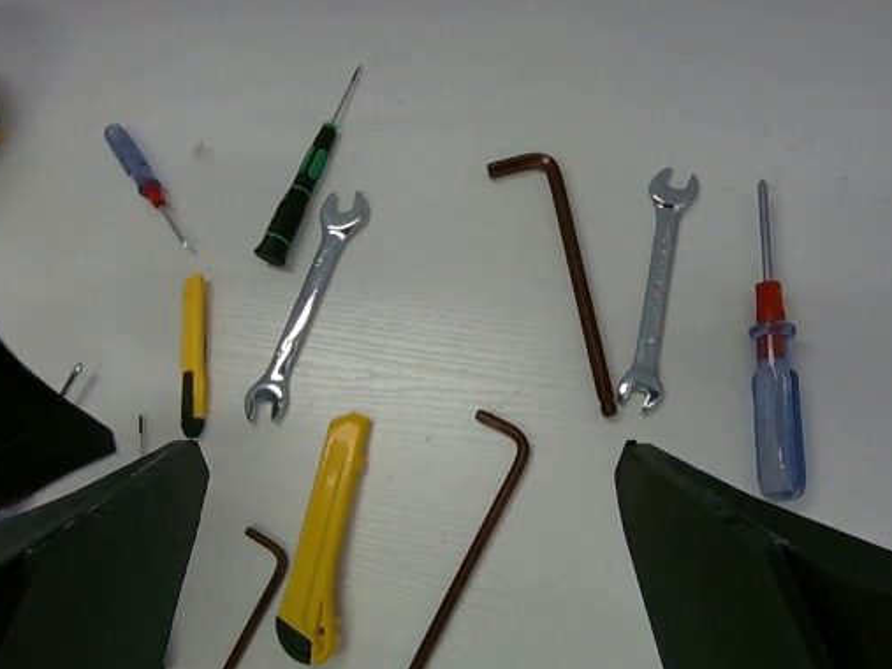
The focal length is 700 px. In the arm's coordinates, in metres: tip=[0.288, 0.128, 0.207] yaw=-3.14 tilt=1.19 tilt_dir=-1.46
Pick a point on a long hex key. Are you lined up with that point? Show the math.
Long hex key: pixel (484, 416)
Spot straight below the gripper: (522, 533)
Error right in the picture ≈ -0.016 m
Error up in the picture ≈ 0.058 m
Picture right, in the arm's axes = (cos(yaw), sin(yaw)) = (cos(-3.14), sin(-3.14)) = (-1.000, -0.002)
Picture up, in the arm's axes = (-sin(yaw), cos(yaw)) = (0.002, -1.000)
Move = error right · picture right + error up · picture up = -0.016 · (-1.000, -0.002) + 0.058 · (0.002, -1.000) = (0.016, -0.058) m
New position = tip + move = (0.288, 0.128) + (0.016, -0.058) = (0.304, 0.070) m
Length of the move = √(0.016² + (-0.058)²) = 0.060 m
Lined up (within 0.02 m)? 0.060 ≥ 0.02, so no
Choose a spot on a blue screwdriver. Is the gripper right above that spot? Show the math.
Blue screwdriver: pixel (782, 460)
Spot straight below the gripper: (522, 533)
Error right in the picture ≈ 0.117 m
Error up in the picture ≈ 0.028 m
Picture right, in the arm's axes = (cos(yaw), sin(yaw)) = (cos(-3.14), sin(-3.14)) = (-1.000, -0.002)
Picture up, in the arm's axes = (-sin(yaw), cos(yaw)) = (0.002, -1.000)
Move = error right · picture right + error up · picture up = 0.117 · (-1.000, -0.002) + 0.028 · (0.002, -1.000) = (-0.117, -0.028) m
New position = tip + move = (0.288, 0.128) + (-0.117, -0.028) = (0.171, 0.100) m
Length of the move = √((-0.117)² + (-0.028)²) = 0.120 m
Lined up (within 0.02 m)? 0.120 ≥ 0.02, so no
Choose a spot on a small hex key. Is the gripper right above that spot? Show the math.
Small hex key: pixel (254, 534)
Spot straight below the gripper: (522, 533)
Error right in the picture ≈ -0.142 m
Error up in the picture ≈ 0.002 m
Picture right, in the arm's axes = (cos(yaw), sin(yaw)) = (cos(-3.14), sin(-3.14)) = (-1.000, -0.002)
Picture up, in the arm's axes = (-sin(yaw), cos(yaw)) = (0.002, -1.000)
Move = error right · picture right + error up · picture up = -0.142 · (-1.000, -0.002) + 0.002 · (0.002, -1.000) = (0.142, -0.002) m
New position = tip + move = (0.288, 0.128) + (0.142, -0.002) = (0.430, 0.126) m
Length of the move = √(0.142² + (-0.002)²) = 0.142 m
Lined up (within 0.02 m)? 0.142 ≥ 0.02, so no
